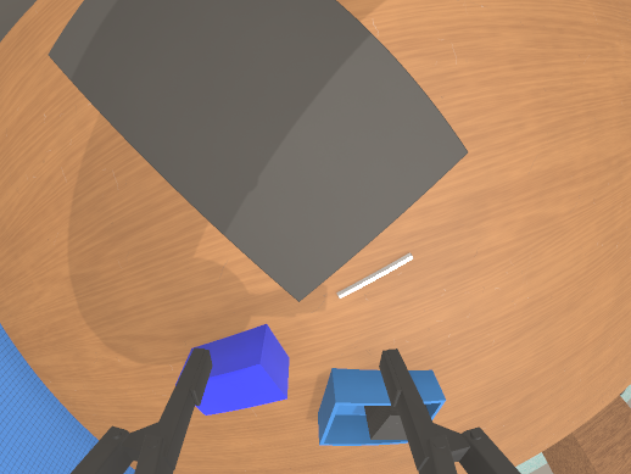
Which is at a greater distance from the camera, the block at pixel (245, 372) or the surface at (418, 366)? the surface at (418, 366)
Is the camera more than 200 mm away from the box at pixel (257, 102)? no
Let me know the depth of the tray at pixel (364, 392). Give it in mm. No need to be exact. about 227 mm
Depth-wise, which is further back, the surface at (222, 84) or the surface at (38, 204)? the surface at (38, 204)
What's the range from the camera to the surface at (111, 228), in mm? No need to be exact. about 197 mm
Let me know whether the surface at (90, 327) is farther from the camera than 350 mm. no
